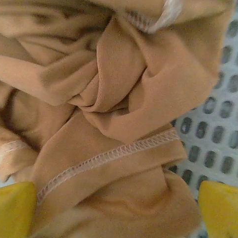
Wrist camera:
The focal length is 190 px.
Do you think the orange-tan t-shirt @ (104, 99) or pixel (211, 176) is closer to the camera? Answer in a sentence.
Comparing how far the orange-tan t-shirt @ (104, 99) and pixel (211, 176) are from the camera, the nearer is the orange-tan t-shirt @ (104, 99).

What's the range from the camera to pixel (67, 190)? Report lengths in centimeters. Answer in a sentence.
Pixel (67, 190) is at a depth of 9.0 cm.

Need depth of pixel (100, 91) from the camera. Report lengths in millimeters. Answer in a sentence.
The camera sees pixel (100, 91) at a depth of 88 mm.

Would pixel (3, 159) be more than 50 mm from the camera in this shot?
Yes

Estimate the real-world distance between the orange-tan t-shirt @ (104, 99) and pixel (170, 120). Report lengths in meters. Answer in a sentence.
The distance separating the orange-tan t-shirt @ (104, 99) and pixel (170, 120) is roughly 0.031 m.

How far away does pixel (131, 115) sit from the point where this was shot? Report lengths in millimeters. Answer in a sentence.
The estimated depth of pixel (131, 115) from the camera is 87 mm.

